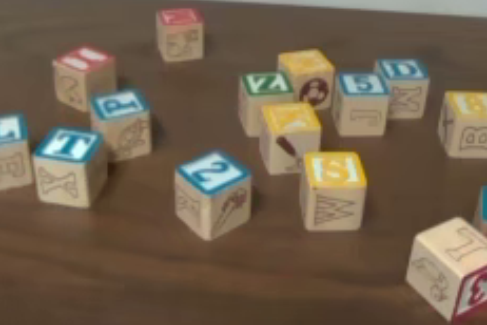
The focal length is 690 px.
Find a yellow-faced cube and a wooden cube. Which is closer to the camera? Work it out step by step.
Yellow-faced cube: at (473, 110), depth ≈ 40.7 cm
Wooden cube: at (458, 262), depth ≈ 30.3 cm
Depths: 30.3 < 40.7
Closer: wooden cube
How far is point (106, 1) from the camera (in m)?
0.610
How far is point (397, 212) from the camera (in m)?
0.377
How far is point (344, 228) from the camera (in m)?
0.363
